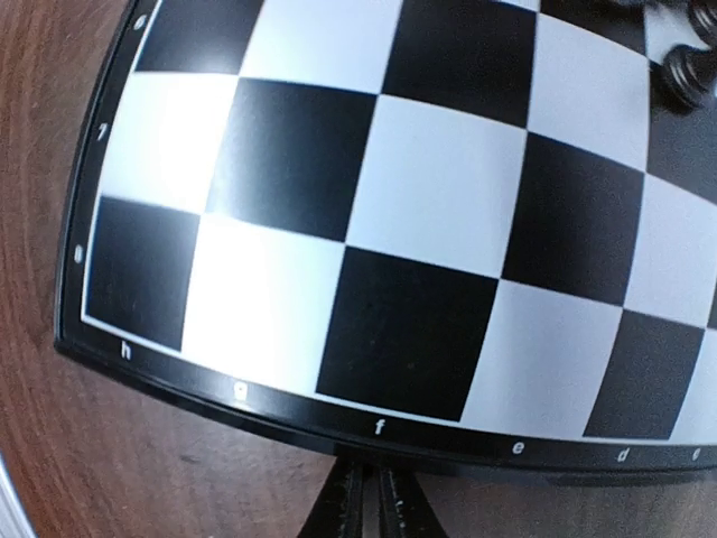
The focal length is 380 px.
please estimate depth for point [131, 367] It's about 0.096 meters away.
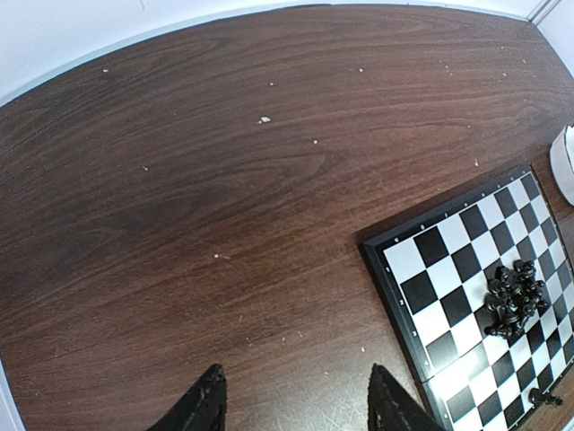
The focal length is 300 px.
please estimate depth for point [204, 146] It's about 0.275 meters away.
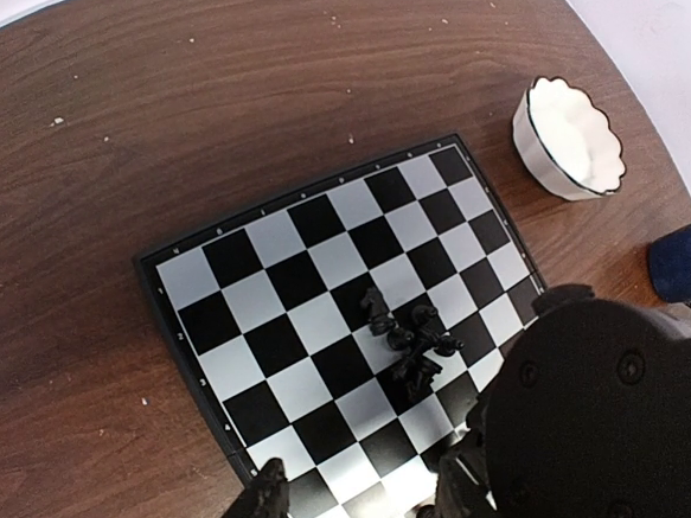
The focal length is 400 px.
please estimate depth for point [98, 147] It's about 0.266 meters away.
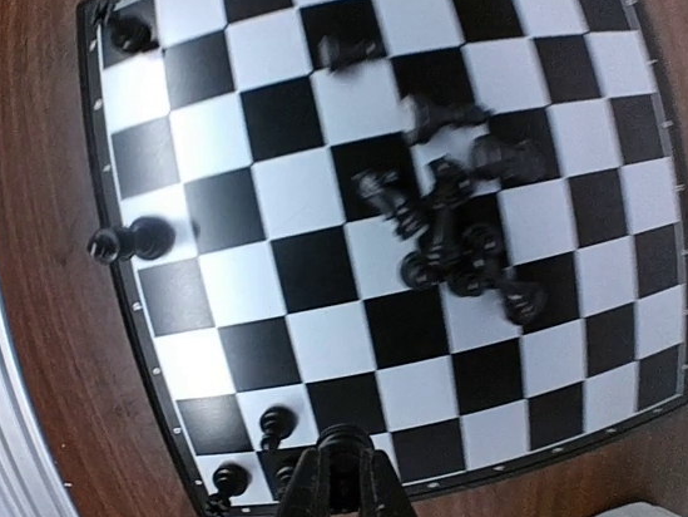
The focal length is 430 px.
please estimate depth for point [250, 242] It's about 0.171 meters away.
